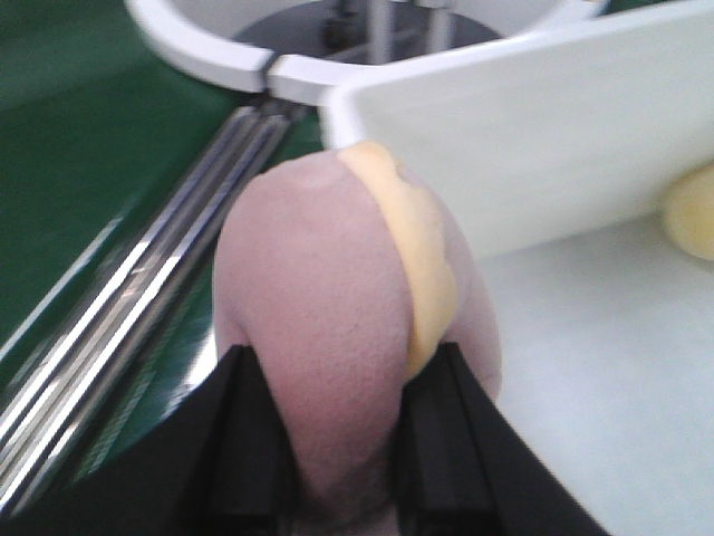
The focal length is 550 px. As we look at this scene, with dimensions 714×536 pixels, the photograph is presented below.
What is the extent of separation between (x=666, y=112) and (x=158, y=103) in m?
0.48

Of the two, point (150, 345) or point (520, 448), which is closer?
point (520, 448)

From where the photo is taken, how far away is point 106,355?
0.40 meters

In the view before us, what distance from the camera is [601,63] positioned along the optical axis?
288 millimetres

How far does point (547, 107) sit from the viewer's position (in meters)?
0.30

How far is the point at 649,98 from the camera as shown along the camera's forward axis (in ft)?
1.03

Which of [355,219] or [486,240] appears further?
[486,240]

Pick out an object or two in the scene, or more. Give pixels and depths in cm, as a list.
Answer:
- box wall [536, 124]: 31.0 cm

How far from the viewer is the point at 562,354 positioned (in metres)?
0.37

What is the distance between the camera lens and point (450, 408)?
0.09 metres

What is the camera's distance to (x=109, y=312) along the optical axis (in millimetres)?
425

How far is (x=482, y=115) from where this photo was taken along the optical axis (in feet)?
0.99

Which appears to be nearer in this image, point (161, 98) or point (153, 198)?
point (153, 198)

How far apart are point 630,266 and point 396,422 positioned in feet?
1.23

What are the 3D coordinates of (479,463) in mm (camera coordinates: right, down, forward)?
(19, 31, 76)

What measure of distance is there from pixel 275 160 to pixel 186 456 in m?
0.47

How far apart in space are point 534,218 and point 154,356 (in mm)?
288

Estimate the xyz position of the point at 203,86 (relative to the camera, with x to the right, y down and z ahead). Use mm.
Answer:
(-151, -171, 609)
